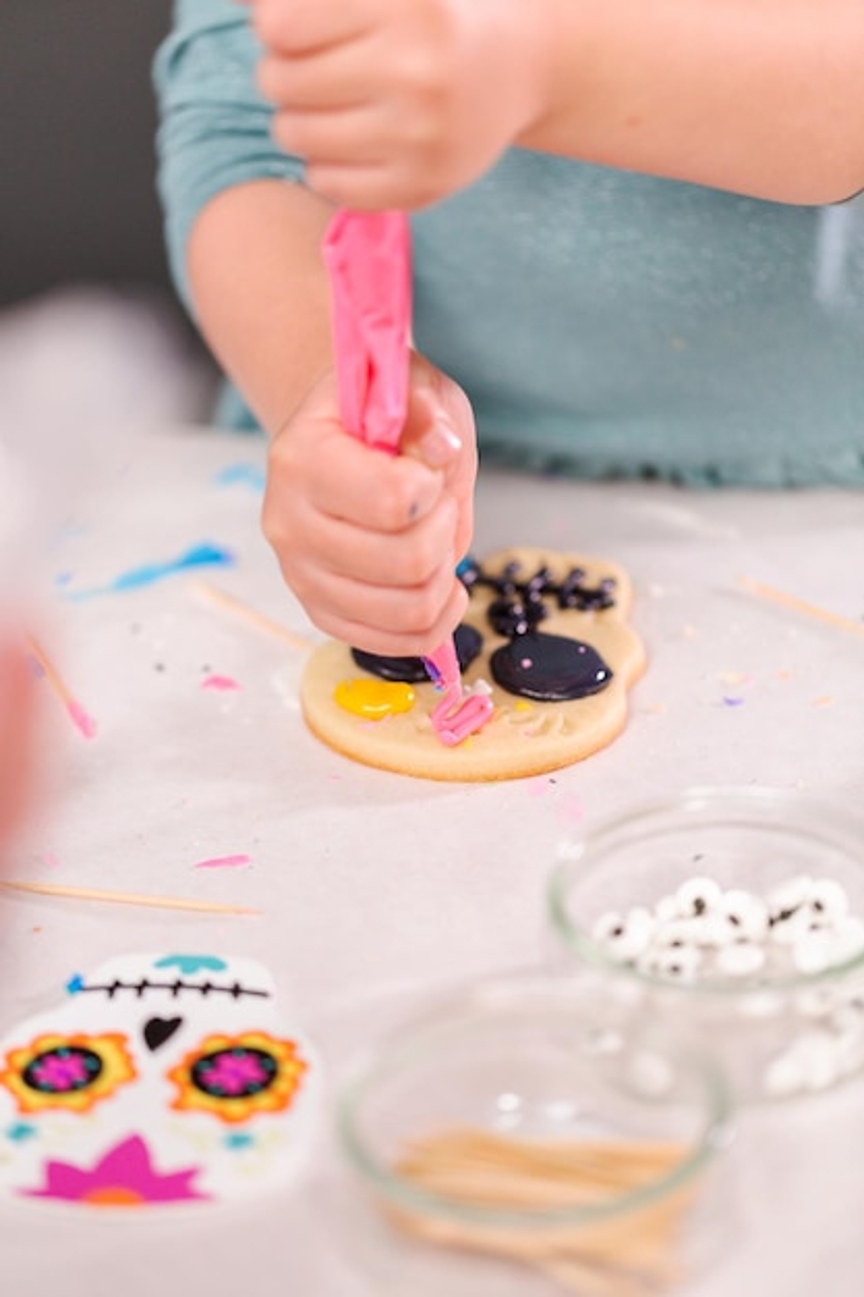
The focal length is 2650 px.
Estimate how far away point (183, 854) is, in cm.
70.4
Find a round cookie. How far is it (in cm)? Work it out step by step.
Location: (521, 651)
Edge pixels: (322, 738), (628, 626)
Span in pixels = √((628 - 322)² + (738 - 626)²) = 326 px
True span ≈ 9.4 cm
Distance = focal length · true span / span in pixels = 2650 · 9.4 / 326 = 76.4 cm
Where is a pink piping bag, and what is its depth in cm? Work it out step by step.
Location: (386, 386)
Edge pixels: (349, 212), (456, 742)
Span in pixels = √((456 - 349)² + (742 - 212)²) = 541 px
True span ≈ 13.6 cm
Distance = focal length · true span / span in pixels = 2650 · 13.6 / 541 = 66.6 cm
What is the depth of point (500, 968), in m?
0.645
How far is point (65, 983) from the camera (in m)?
0.653
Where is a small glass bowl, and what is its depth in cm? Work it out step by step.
Location: (550, 1109)
Edge pixels: (342, 1097), (715, 1192)
Span in pixels = √((715 - 342)² + (1192 - 1097)²) = 385 px
True span ≈ 8.4 cm
Distance = focal length · true span / span in pixels = 2650 · 8.4 / 385 = 57.8 cm
